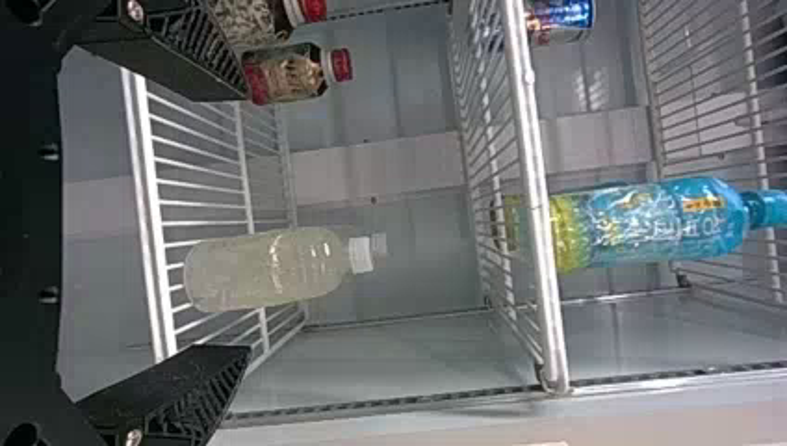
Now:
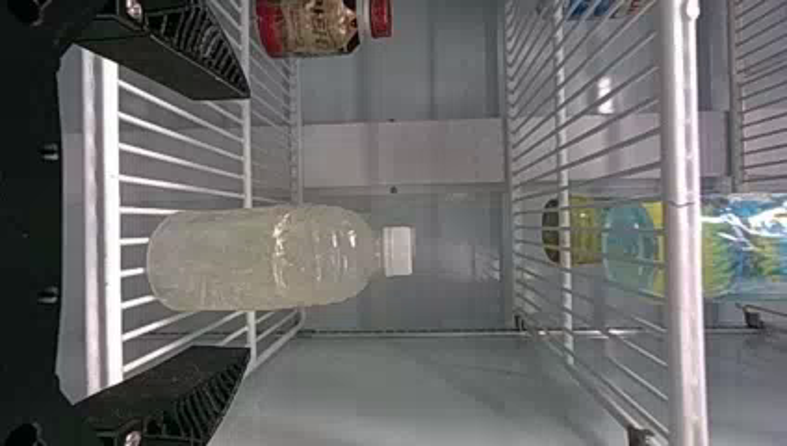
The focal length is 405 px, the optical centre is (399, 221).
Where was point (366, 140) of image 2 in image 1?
[344, 161]
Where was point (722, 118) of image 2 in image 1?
[644, 112]
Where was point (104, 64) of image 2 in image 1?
[145, 150]
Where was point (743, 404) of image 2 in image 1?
[639, 344]
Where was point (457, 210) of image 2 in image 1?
[428, 212]
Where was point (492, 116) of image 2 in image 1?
[451, 129]
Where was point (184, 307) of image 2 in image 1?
[212, 309]
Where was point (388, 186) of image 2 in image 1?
[368, 197]
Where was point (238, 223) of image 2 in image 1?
[244, 246]
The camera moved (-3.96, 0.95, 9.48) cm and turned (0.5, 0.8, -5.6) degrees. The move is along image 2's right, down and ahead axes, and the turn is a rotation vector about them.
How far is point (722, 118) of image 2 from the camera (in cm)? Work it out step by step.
In image 1: (644, 112)
Lens distortion: small
With the camera's turn undone = (644, 112) rotated by (-0.5, -0.8, 5.6) degrees = (645, 141)
Parallax in x = 645 - 722 = -77 px
Pixels from centre = 645 - 399 = 246 px
Depth = (focal length × move right - pixels from centre × move ahead) / parallax = (405 × (-3.96) - 246 × 9.48) / (-77) = (-1603.8 - 2332.08) / (-77) = -3935.88 / (-77) = 51.1 cm
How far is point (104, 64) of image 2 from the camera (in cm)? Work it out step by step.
In image 1: (145, 150)
Lens distortion: small
With the camera's turn undone = (145, 150) rotated by (-0.5, -0.8, 5.6) degrees = (146, 128)
Parallax in y = 128 - 64 = 64 px
Pixels from centre = 128 - 221 = -93 px
Depth = (focal length × move down - pixels from centre × move ahead) / parallax = (405 × 0.95 - (-93) × 9.48) / 64 = (384.75 - (-881.64)) / 64 = 1266.39 / 64 = 19.8 cm
